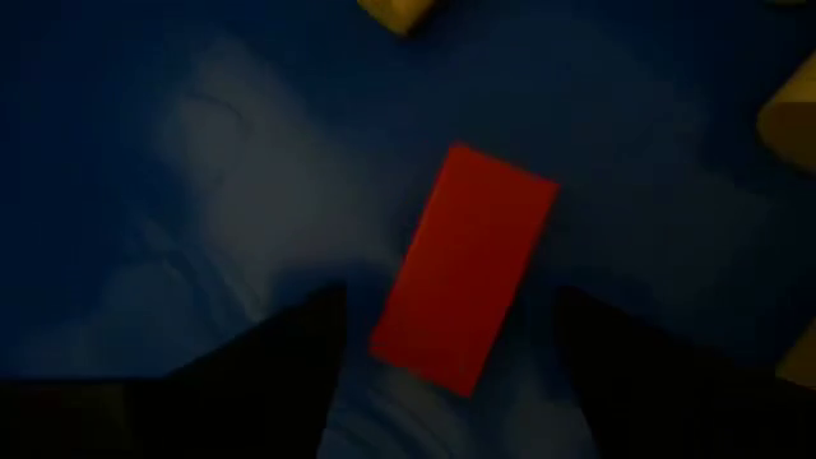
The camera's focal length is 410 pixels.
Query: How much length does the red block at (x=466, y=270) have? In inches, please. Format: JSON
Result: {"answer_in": 2.1}
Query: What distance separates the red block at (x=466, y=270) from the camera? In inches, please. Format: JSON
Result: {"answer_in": 3.7}
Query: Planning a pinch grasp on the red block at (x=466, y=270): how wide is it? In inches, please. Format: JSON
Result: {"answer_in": 1.0}
